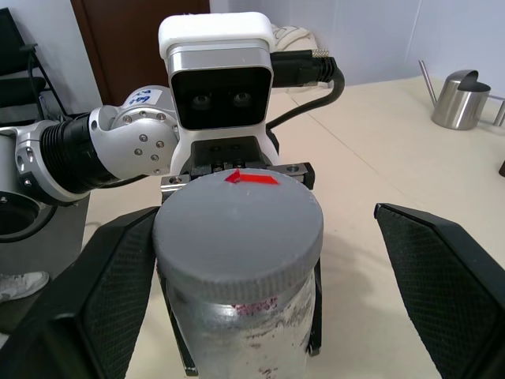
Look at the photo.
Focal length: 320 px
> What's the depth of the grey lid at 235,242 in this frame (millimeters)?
82 mm
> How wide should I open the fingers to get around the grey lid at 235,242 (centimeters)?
4.6 cm
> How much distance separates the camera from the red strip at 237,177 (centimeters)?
10.6 cm
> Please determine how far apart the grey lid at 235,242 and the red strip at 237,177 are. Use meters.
0.030 m
